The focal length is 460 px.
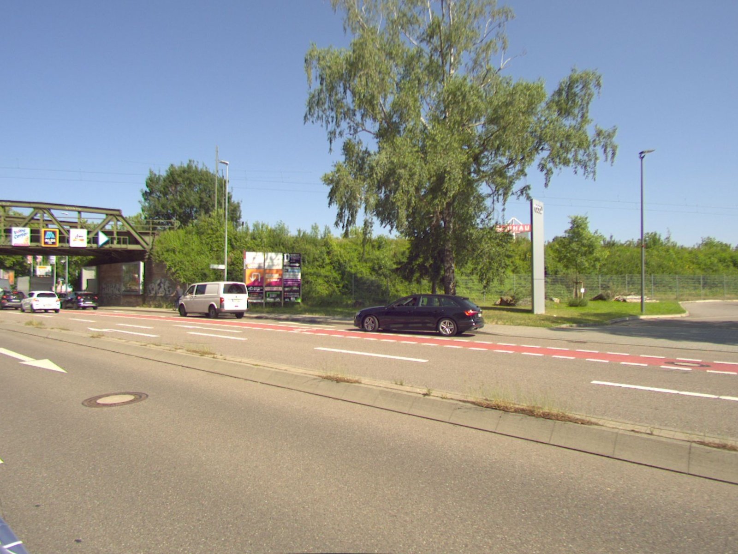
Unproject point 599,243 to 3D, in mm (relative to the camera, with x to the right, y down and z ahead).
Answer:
(14328, -2052, 29689)

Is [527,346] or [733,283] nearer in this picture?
[527,346]

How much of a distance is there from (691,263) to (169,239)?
53.5 metres

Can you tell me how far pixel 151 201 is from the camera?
2166 inches

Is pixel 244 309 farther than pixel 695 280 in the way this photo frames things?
No

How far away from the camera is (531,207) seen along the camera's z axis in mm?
23753

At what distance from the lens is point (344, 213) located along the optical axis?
21.1 metres

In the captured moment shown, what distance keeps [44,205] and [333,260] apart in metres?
25.1

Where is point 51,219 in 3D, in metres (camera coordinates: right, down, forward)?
(-27.26, -4.76, 37.89)

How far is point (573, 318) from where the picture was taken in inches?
920

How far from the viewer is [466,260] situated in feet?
84.4

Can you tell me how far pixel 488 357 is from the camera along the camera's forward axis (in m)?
10.3

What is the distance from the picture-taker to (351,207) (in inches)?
822

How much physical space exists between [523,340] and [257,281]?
67.9 feet

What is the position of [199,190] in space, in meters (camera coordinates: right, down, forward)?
(-22.69, -11.18, 59.99)

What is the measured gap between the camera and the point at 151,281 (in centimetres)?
3839

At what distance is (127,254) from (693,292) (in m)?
54.0

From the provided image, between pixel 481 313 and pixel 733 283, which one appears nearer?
pixel 481 313

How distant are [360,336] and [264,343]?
4.13m

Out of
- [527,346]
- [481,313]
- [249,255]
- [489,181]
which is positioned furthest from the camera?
[249,255]

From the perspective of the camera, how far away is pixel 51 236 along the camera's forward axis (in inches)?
1480

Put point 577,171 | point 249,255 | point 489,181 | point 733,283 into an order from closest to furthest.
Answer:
point 489,181 → point 577,171 → point 249,255 → point 733,283

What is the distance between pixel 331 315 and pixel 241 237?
16.8 meters
